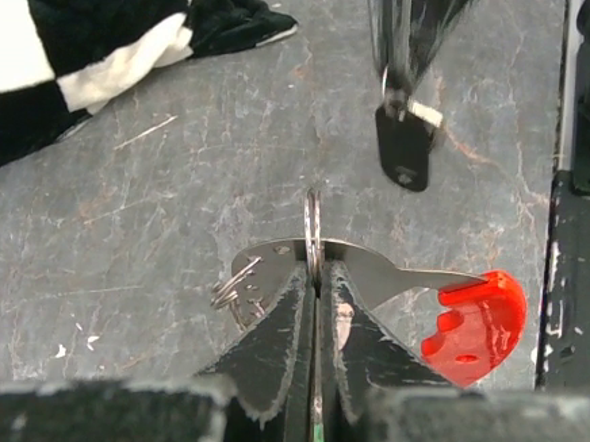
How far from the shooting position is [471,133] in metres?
0.542

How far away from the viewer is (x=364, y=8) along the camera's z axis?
669 millimetres

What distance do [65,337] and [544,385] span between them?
36.2 cm

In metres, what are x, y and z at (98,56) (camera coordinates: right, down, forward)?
(-0.183, -0.154, 0.548)

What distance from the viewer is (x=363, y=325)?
0.335 feet

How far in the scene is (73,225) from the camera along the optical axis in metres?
0.536

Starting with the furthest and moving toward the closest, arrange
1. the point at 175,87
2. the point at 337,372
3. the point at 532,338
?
1. the point at 175,87
2. the point at 532,338
3. the point at 337,372

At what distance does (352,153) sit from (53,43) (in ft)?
0.925

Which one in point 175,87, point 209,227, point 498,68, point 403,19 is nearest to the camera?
point 403,19

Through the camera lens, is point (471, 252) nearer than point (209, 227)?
Yes

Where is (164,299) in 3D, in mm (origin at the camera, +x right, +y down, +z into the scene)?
(-105, 63, 481)

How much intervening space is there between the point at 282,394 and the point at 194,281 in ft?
1.385

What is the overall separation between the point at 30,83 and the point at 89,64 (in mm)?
55

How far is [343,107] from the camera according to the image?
580 millimetres

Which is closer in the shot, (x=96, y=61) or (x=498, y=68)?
(x=96, y=61)

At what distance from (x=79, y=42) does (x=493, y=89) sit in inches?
15.55

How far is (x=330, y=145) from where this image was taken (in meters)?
0.553

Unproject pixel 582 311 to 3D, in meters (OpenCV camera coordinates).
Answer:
(0.216, 0.068, 0.429)

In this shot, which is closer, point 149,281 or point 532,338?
point 532,338

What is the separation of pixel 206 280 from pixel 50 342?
12.9 centimetres

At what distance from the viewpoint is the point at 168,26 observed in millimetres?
583

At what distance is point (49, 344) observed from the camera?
1.545 feet

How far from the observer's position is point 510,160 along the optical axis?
51.8 centimetres
